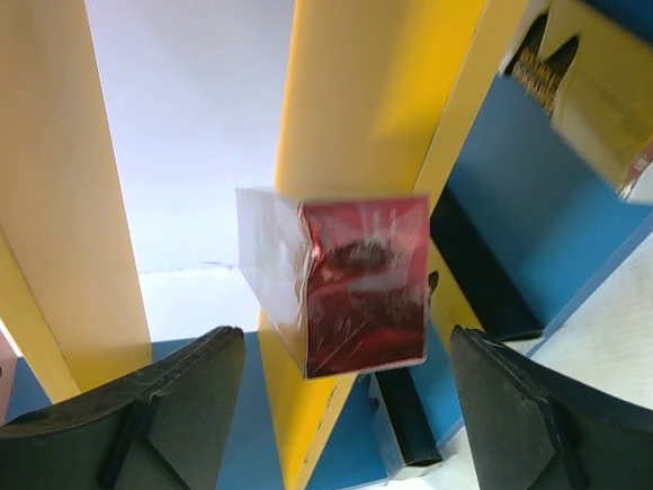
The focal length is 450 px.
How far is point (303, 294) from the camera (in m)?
0.13
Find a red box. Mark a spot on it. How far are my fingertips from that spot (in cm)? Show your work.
Where the fingertips would meet: at (340, 324), depth ≈ 14.9 cm
Red box: at (334, 269), depth ≈ 12.6 cm
Ahead = object depth − fingertip depth = 12.6 − 14.9 = -2.3 cm
Right of the fingertips ≈ -0.1 cm
Down from the fingertips ≈ -1.8 cm
Straight-line distance = √(ahead² + right² + down²) = √((-2.3)² + (-0.1)² + (-1.8)²) = 2.9 cm
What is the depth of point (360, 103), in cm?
18.8
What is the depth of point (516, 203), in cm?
29.2
